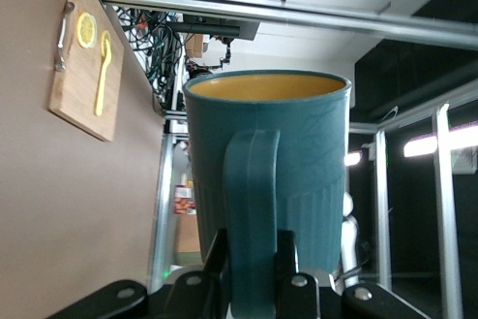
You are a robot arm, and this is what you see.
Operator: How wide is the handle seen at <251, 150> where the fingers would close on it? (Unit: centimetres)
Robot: 1.6 cm.
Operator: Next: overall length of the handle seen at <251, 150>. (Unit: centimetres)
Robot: 6.7 cm.
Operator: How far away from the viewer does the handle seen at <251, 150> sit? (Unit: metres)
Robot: 0.124 m.
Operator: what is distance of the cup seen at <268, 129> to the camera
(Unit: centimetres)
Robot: 13.0 cm.
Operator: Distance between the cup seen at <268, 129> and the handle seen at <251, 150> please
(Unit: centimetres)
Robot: 1.1 cm.
